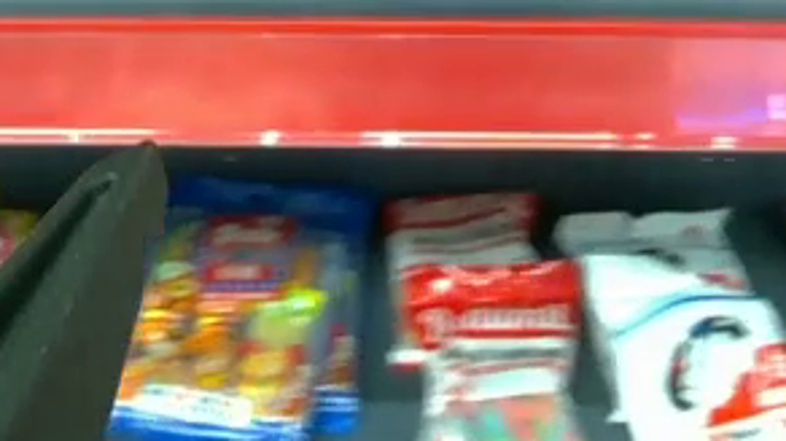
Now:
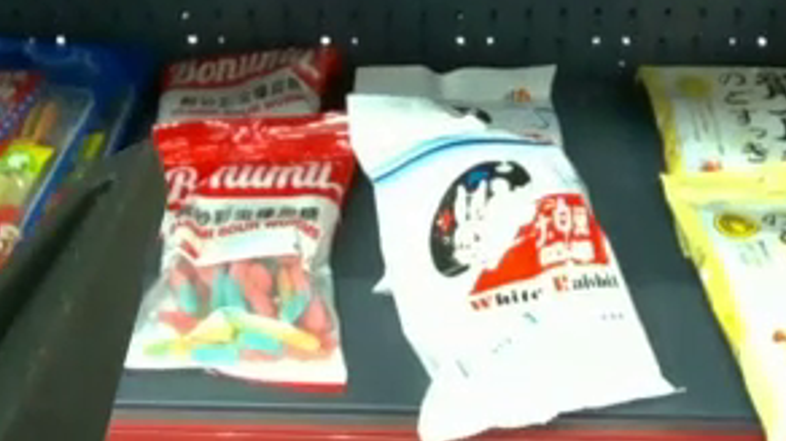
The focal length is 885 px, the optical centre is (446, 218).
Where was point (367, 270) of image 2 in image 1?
[598, 398]
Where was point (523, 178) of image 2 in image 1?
[744, 331]
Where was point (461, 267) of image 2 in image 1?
[690, 404]
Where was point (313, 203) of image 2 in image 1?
[555, 343]
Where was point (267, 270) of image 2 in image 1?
[527, 404]
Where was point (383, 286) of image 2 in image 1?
[621, 417]
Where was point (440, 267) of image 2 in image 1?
[674, 404]
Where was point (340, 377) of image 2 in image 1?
out of view
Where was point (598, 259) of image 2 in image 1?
out of view
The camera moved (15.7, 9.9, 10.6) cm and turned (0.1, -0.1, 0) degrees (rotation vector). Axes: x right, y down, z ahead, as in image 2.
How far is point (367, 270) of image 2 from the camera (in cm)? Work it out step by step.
Match in image 1: (598, 398)
Lens distortion: small
Without the rotation = (598, 398) rotated by (-0.1, 0.1, 0) degrees = (600, 400)
Parallax in x = 600 - 367 = 233 px
Pixels from centre = 600 - 446 = 154 px
Depth = (focal length * move right - pixels from centre * move ahead) / parallax = (885 * 15.7 - 154 * 10.6) / 233 = (13894.5 - 1632.4) / 233 = 12262.1 / 233 = 52.6 cm
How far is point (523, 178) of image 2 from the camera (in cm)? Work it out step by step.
Match in image 1: (744, 331)
Lens distortion: small
Without the rotation = (744, 331) rotated by (-0.1, 0.1, 0) degrees = (746, 333)
Parallax in x = 746 - 523 = 223 px
Pixels from centre = 746 - 446 = 300 px
Depth = (focal length * move right - pixels from centre * move ahead) / parallax = (885 * 15.7 - 300 * 10.6) / 223 = (13894.5 - 3180) / 223 = 10714.5 / 223 = 48.0 cm
